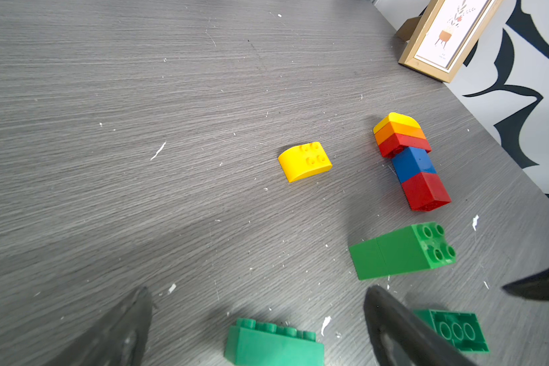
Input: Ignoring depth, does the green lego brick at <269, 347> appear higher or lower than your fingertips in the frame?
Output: lower
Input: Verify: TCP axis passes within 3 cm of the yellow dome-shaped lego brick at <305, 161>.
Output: no
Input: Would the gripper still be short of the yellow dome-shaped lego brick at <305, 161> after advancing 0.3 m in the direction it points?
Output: no
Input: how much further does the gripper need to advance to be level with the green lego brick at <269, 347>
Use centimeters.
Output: 1.9 cm
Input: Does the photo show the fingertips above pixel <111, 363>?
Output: yes
